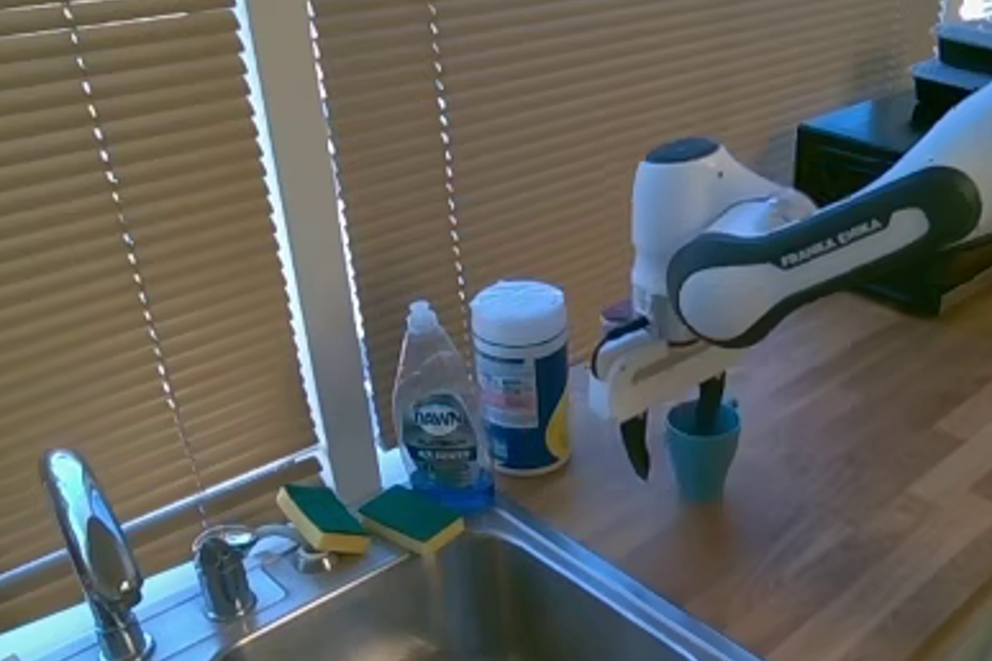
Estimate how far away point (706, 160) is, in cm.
89.2
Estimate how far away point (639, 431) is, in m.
1.047
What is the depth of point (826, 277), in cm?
79.3
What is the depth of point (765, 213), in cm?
87.2
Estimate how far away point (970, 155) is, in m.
0.735
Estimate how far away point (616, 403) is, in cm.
99.2
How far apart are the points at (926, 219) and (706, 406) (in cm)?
40.3
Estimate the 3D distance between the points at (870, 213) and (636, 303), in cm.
28.6
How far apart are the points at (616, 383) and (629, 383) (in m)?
0.017
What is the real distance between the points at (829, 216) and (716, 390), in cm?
35.0
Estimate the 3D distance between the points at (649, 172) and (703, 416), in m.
0.306
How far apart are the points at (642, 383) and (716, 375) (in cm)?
11.5
